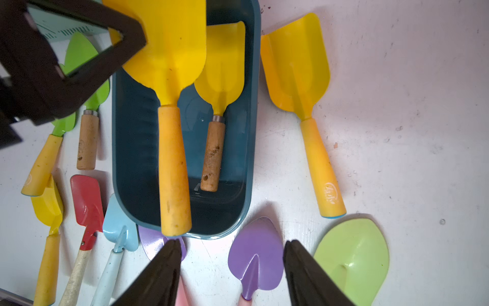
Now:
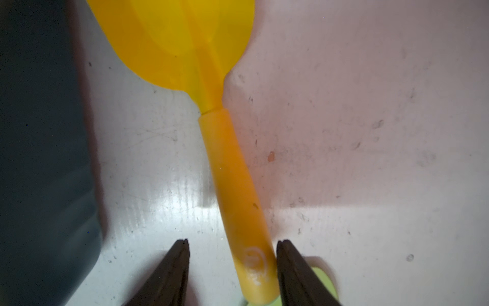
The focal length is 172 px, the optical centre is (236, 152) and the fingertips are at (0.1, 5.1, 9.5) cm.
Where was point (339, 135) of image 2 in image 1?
[376, 134]
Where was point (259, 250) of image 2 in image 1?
[333, 185]
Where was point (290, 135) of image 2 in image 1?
[346, 134]
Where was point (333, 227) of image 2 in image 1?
[378, 193]
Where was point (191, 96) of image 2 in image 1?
[296, 113]
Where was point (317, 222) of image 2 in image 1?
[367, 188]
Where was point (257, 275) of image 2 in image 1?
[332, 198]
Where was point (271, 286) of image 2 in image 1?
[341, 204]
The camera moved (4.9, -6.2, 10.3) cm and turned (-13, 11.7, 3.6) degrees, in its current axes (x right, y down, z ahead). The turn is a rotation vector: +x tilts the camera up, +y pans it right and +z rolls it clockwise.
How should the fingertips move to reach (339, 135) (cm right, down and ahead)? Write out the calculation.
In image 1: (376, 134)
Lens distortion: small
Corrected for the turn = (376, 134) rotated by (13, -11.7, -3.6) degrees = (328, 91)
Parallax in y = 91 - 135 = -44 px
Pixels from centre = 91 - 152 = -61 px
Depth = (focal length * move down - pixels from centre * move ahead) / parallax = (172 * (-6.2) - (-61) * 10.3) / (-44) = (-1066.4 - (-628.3)) / (-44) = -438.1 / (-44) = 10.0 cm
Right of the camera = (x - centre x) * depth / focal length = (339 - 236) * 10.0 / 172 = 6.0 cm
Down from the camera = (y - centre y) * depth / focal length = (135 - 152) * 10.0 / 172 = -1.0 cm
From the fingertips = (right, down, depth) - fingertips = (6.0, -1.0, 10.0) - (0.1, 5.1, 9.5) = (5.9, -6.1, 0.5) cm
Would closing now pinch that exact spot? no
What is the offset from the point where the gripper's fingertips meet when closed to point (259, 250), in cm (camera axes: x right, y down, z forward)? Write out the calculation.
In image 1: (333, 185)
Lens distortion: small
Corrected for the turn = (333, 185) rotated by (13, -11.7, -3.6) degrees = (290, 140)
Parallax in y = 140 - 250 = -110 px
Pixels from centre = 140 - 152 = -12 px
Depth = (focal length * move down - pixels from centre * move ahead) / parallax = (172 * (-6.2) - (-12) * 10.3) / (-110) = (-1066.4 - (-123.6)) / (-110) = -942.8 / (-110) = 8.6 cm
Right of the camera ≈ 1.1 cm
Down from the camera ≈ 4.6 cm
From the fingertips = (right, down, depth) - fingertips = (1.1, 4.6, 8.6) - (0.1, 5.1, 9.5) = (1.0, -0.5, -0.9) cm
Would closing now pinch that exact spot? yes
